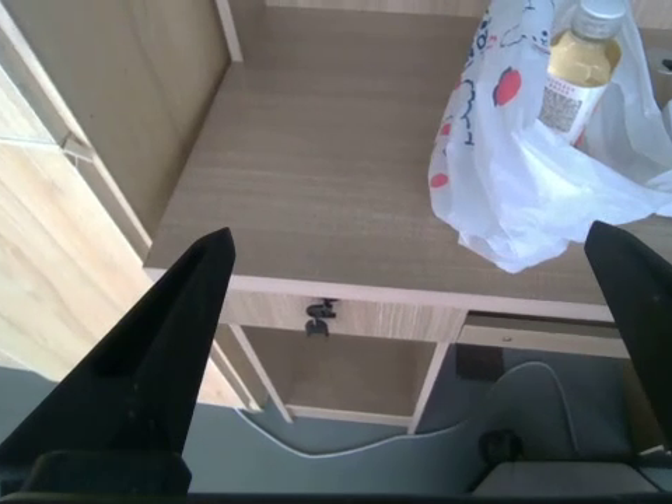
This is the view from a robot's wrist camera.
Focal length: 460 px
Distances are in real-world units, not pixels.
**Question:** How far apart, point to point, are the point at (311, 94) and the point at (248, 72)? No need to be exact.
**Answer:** 9 centimetres

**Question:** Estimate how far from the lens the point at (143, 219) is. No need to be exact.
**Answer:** 47 centimetres or so.

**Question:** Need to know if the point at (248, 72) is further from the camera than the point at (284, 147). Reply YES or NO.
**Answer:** YES

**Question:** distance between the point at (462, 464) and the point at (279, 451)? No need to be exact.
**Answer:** roughly 39 centimetres

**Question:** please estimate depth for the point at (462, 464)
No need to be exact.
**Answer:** About 93 centimetres from the camera.

